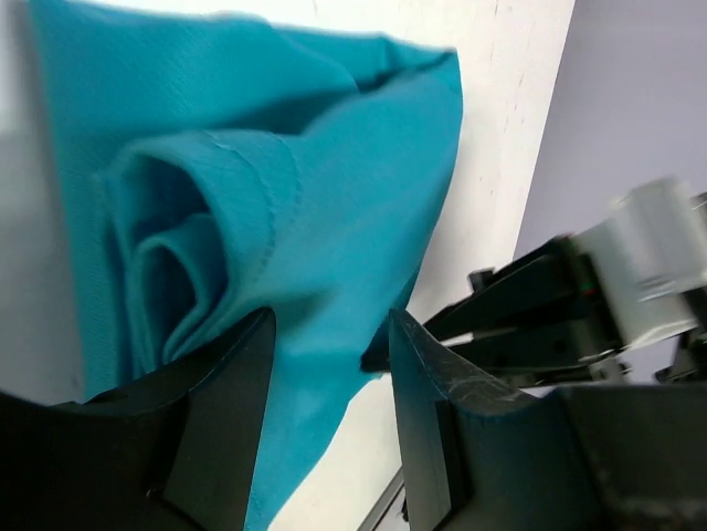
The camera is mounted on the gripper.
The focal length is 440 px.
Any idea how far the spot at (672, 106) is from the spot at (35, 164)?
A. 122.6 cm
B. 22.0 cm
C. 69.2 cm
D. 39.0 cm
C
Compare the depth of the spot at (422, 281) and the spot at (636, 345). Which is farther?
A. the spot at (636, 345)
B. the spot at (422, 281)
B
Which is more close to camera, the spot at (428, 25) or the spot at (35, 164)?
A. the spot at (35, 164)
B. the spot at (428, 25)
A
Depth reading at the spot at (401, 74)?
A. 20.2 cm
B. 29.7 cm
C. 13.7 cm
A
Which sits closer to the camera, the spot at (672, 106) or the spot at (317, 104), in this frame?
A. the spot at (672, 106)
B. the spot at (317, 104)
B
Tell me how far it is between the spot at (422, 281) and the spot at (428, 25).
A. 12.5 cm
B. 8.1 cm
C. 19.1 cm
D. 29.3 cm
C
